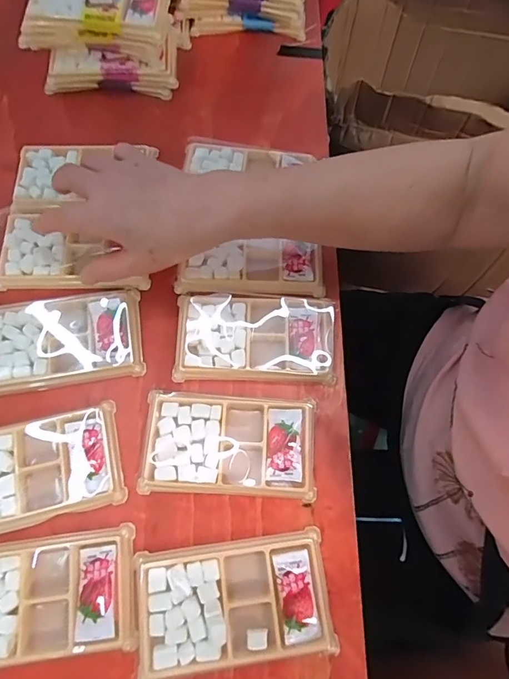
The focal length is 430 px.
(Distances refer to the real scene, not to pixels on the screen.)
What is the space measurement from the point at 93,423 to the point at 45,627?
14.2cm

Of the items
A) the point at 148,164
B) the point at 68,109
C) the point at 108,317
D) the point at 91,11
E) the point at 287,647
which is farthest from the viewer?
the point at 68,109

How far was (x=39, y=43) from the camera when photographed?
0.45 metres

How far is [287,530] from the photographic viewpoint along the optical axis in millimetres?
331

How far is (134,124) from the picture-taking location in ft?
1.52

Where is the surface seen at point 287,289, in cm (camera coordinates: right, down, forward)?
(3.0, -4.6, 39.6)

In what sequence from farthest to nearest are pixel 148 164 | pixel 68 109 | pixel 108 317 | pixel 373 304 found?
pixel 373 304, pixel 68 109, pixel 108 317, pixel 148 164

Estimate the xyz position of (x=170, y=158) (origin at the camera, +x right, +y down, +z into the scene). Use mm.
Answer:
(-90, -193, 456)

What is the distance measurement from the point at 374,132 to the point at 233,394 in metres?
0.39

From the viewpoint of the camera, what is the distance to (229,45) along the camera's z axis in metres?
0.51

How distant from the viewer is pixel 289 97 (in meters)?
0.50

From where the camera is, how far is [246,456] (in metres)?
0.34

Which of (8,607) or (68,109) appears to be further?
(68,109)

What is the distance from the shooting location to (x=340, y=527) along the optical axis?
33.2 cm

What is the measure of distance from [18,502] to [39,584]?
61mm

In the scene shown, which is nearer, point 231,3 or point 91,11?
point 91,11

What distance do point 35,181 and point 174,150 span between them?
142mm

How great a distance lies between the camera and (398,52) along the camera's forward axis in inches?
30.61

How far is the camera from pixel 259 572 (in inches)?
12.49

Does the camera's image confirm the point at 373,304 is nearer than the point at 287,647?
No

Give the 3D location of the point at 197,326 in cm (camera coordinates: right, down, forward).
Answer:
(-5.0, -1.1, 37.4)

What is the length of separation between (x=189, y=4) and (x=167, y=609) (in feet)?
1.97

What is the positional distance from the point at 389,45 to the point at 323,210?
643 mm
